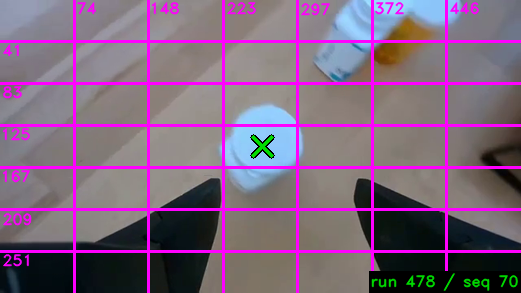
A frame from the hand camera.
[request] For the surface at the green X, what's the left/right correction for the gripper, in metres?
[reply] Left: 0.010 m.
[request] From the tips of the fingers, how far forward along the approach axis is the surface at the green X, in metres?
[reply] 0.038 m.
